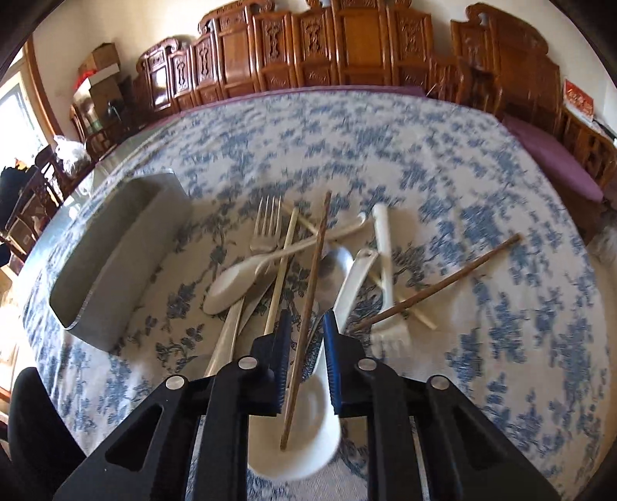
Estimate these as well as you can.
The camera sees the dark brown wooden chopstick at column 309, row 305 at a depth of 16.8cm.
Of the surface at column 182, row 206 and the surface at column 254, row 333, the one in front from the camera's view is the surface at column 254, row 333.
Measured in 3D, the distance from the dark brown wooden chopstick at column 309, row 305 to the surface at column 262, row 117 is 43.4cm.
